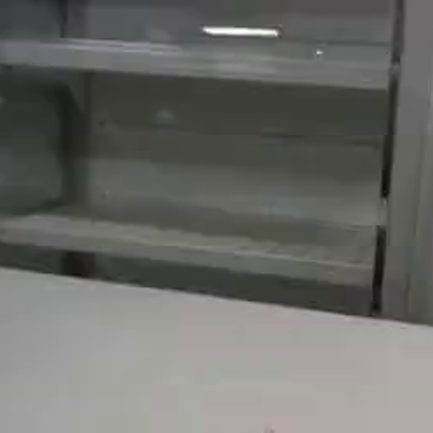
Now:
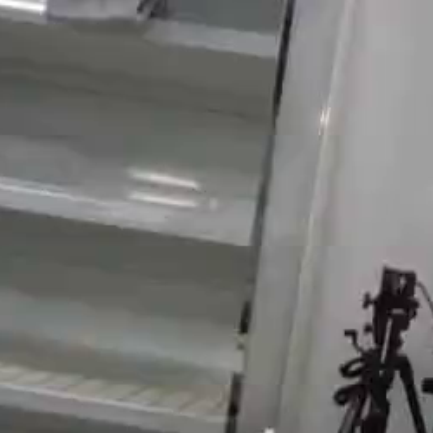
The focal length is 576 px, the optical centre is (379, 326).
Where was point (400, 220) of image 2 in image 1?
out of view
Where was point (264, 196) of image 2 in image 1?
[398, 28]
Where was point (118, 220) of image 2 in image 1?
[252, 74]
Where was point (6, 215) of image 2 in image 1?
[142, 86]
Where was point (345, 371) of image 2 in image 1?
out of view
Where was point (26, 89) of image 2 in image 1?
out of view
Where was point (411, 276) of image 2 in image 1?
out of view
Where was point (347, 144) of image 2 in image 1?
out of view
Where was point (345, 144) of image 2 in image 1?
out of view
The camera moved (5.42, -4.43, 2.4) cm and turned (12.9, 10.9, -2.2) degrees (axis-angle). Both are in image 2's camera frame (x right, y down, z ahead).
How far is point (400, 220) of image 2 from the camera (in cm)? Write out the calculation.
Same point in image 1: out of view, so can't triangulate
Estimated depth: about 158.2 cm
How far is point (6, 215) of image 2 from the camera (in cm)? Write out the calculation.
Same point in image 1: (142, 86)
Lens distortion: too large to triangulate
Estimated depth: about 139.8 cm
